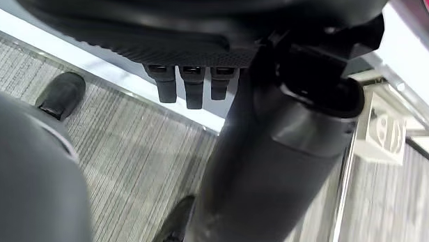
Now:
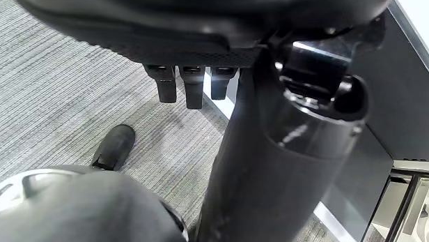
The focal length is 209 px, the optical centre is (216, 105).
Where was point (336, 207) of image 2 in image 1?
hidden
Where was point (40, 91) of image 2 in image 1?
out of view
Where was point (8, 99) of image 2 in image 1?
out of view
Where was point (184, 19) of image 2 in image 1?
on the gripper
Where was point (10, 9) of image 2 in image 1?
out of view
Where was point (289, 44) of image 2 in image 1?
on the gripper
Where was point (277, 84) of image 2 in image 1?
on the gripper
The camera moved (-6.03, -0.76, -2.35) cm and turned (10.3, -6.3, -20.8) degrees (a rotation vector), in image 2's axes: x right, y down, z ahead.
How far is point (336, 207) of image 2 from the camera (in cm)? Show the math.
Same point in image 1: hidden, so can't triangulate
Depth by eye ≈ 58.5 cm
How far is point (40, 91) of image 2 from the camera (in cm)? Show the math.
Same point in image 1: out of view, so can't triangulate
Depth by eye ≈ 52.0 cm
